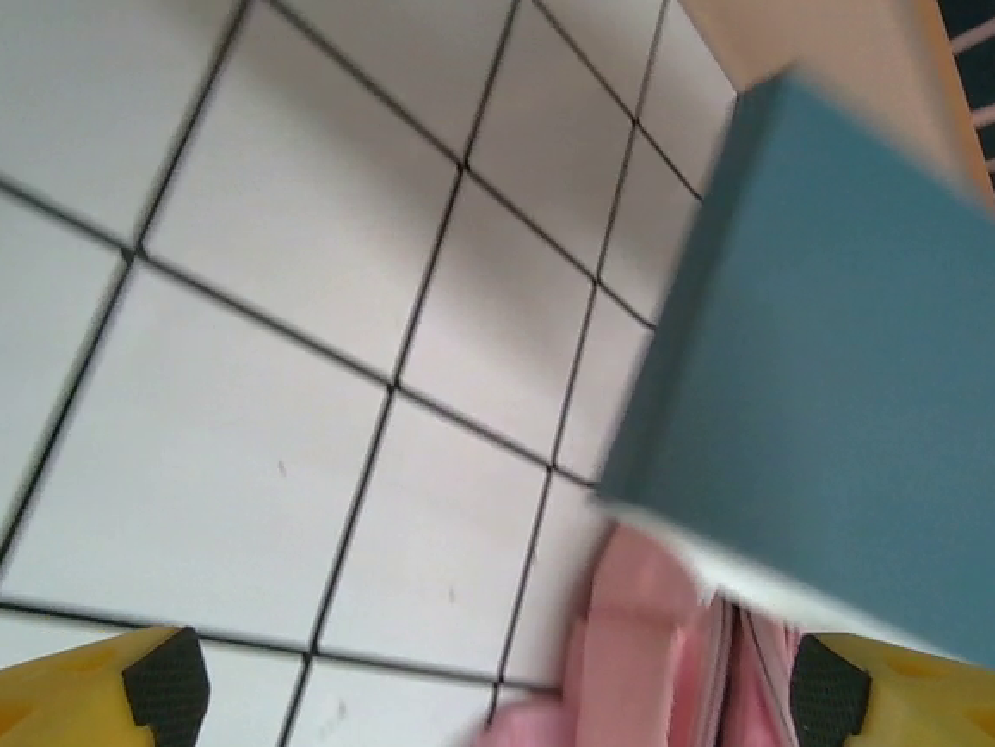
Query: The teal cover at [852, 381] sits toward which compass direction, west or east, if this photo was taken with the camera level and looking north?
Result: east
Query: Is the part of the teal cover at [852, 381] lost if only the right half of the frame is kept?
Result: no
